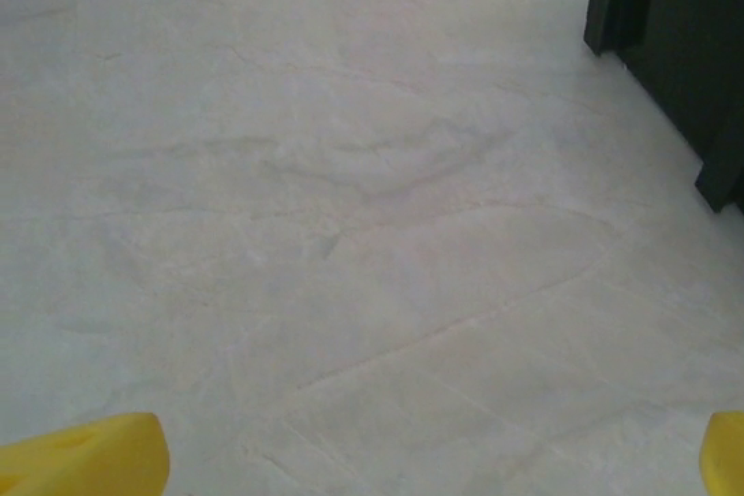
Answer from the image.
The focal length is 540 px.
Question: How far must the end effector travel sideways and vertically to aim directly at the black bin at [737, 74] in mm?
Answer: right 94 / up 46

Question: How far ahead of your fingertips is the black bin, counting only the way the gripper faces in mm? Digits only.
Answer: 100

